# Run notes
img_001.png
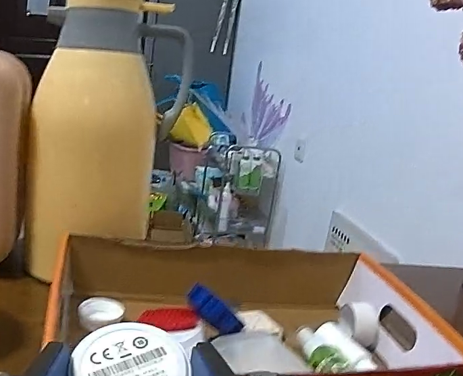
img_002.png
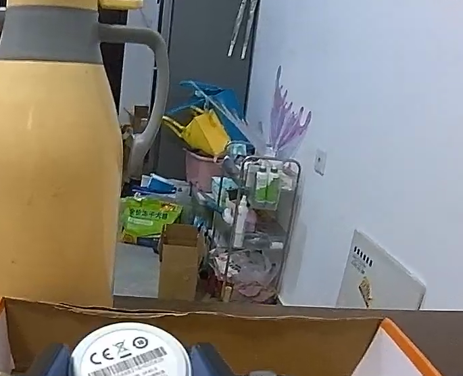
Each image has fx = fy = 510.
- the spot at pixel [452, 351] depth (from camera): 1.7 feet
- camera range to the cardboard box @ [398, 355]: 1.3 feet
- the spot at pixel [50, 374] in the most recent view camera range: 0.4 feet
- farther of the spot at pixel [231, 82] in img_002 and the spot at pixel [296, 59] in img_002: the spot at pixel [231, 82] in img_002
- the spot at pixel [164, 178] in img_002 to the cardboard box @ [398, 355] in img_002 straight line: 8.8 feet
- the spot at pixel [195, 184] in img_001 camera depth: 8.6 feet
